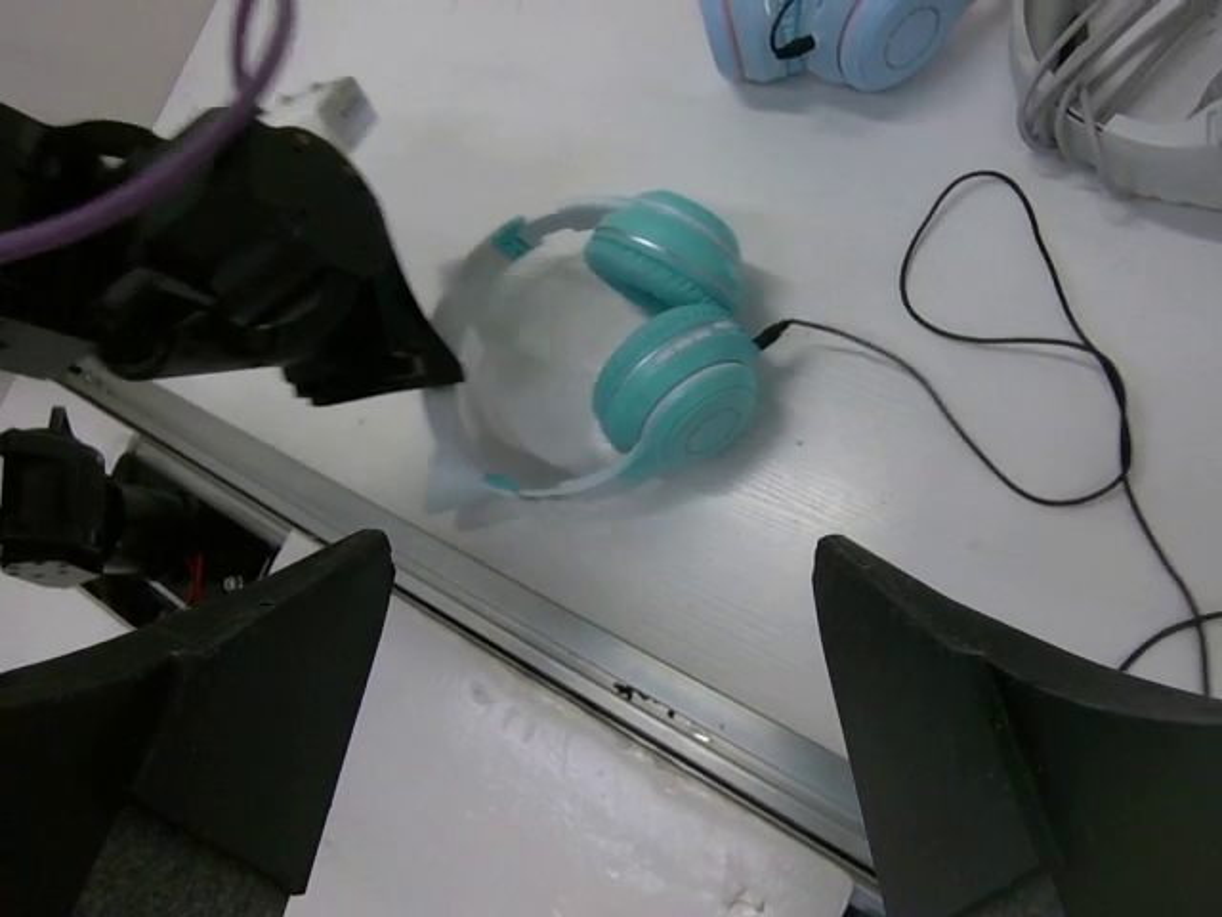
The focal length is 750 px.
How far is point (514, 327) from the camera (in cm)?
48.7
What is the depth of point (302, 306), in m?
0.283
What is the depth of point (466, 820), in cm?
41.6
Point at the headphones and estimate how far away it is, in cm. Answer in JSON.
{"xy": [867, 46], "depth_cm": 37.7}
